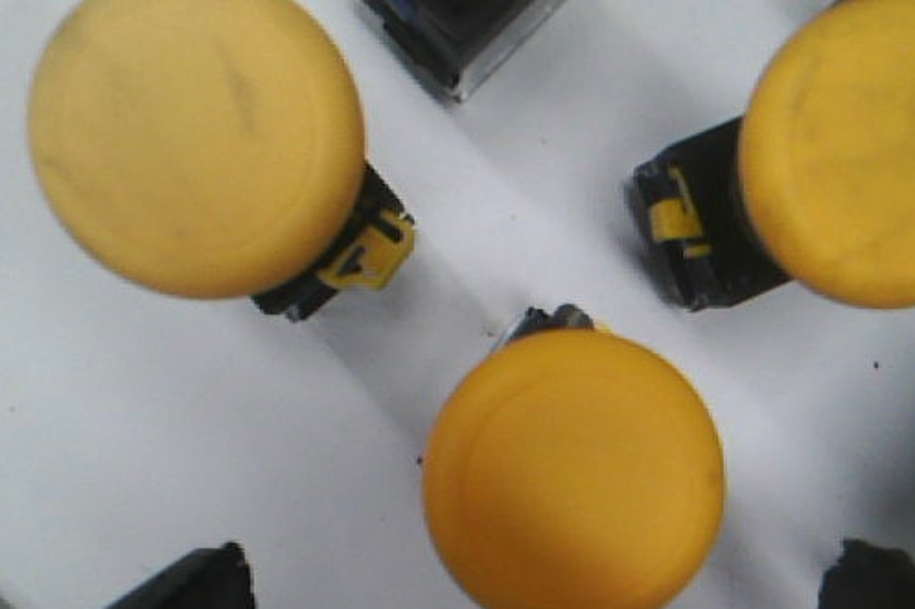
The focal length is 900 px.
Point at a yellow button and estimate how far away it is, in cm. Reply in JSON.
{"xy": [197, 127], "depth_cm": 10.4}
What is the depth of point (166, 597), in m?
0.094
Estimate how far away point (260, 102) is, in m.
0.105
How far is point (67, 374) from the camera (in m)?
0.177
